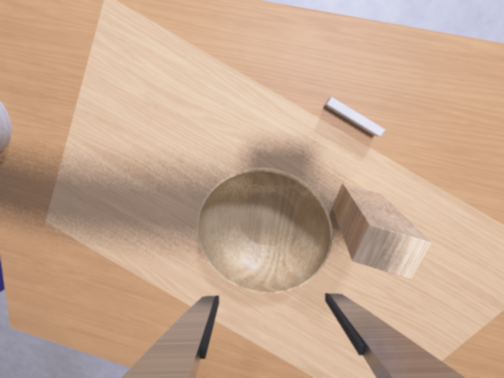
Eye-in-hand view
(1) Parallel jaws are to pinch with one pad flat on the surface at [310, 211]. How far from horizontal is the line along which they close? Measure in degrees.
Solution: 51 deg
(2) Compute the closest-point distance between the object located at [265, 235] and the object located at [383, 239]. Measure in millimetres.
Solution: 7 millimetres
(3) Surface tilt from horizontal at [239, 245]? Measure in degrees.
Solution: 33 deg
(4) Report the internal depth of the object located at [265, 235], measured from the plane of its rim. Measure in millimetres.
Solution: 45 millimetres
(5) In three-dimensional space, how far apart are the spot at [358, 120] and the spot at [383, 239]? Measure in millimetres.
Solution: 119 millimetres
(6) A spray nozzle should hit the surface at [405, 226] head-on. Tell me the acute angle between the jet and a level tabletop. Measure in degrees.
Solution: 0 deg
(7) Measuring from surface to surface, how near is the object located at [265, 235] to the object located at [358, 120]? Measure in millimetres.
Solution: 74 millimetres
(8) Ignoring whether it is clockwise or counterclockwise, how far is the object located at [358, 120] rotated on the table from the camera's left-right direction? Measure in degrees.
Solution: 30 deg
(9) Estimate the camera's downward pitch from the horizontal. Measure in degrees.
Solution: 71 deg
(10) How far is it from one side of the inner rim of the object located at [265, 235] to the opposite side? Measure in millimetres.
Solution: 141 millimetres
